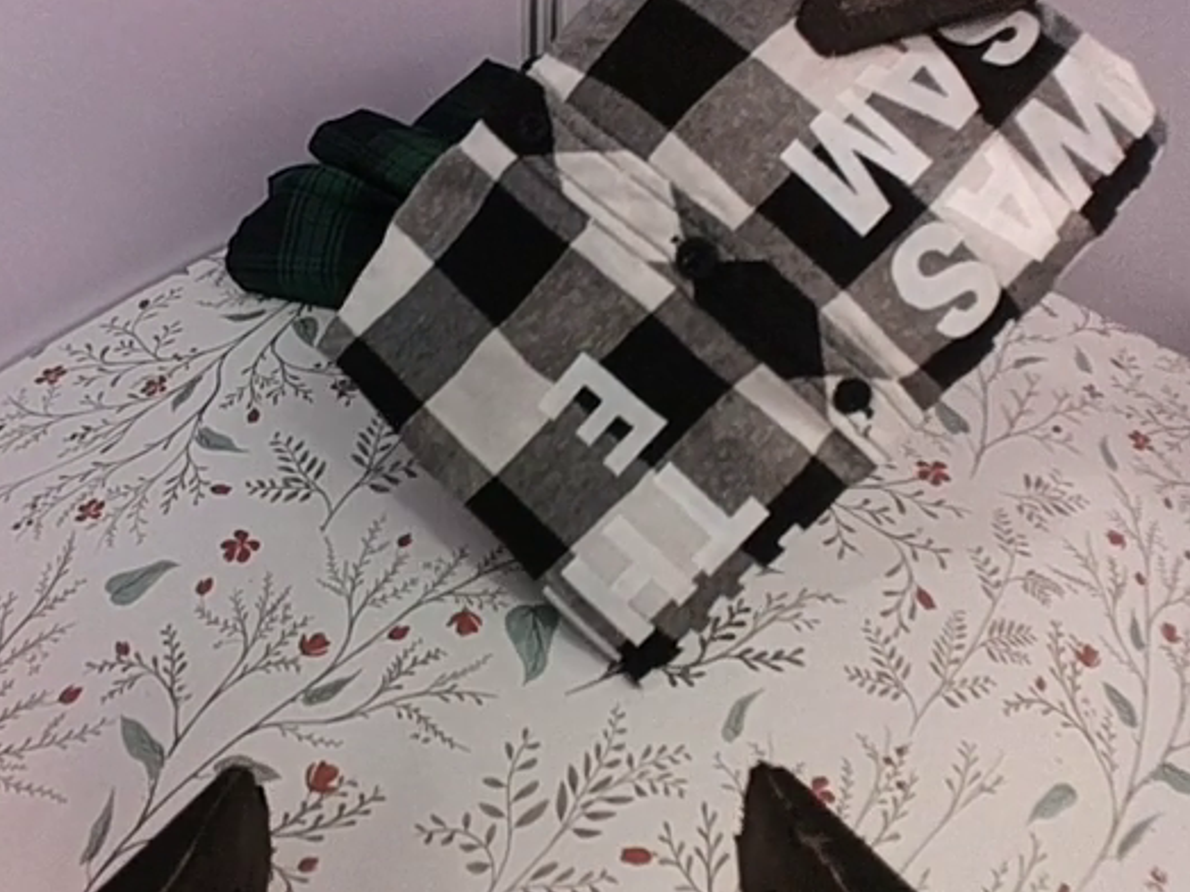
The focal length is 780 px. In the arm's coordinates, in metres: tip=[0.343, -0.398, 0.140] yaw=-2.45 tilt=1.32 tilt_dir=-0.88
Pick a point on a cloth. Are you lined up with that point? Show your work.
Cloth: at (706, 265)
Going straight down, the gripper lands: below the image
Offset right in the image: about 0.063 m
Offset up in the image: about 0.172 m
Image right, in the arm's axes = (cos(yaw), sin(yaw)) = (cos(-2.45), sin(-2.45)) = (-0.770, -0.638)
Image up, in the arm's axes = (-sin(yaw), cos(yaw)) = (0.638, -0.770)
Move = offset right * image right + offset up * image up = 0.063 * (-0.770, -0.638) + 0.172 * (0.638, -0.770) = (0.061, -0.173) m
Target = tip + move = (0.343, -0.398) + (0.061, -0.173) = (0.404, -0.571) m
Distance to move = sqrt(0.061^2 + (-0.173)^2) = 0.183 m
Lined up (within 0.02 m)? 0.183 >= 0.02, so no
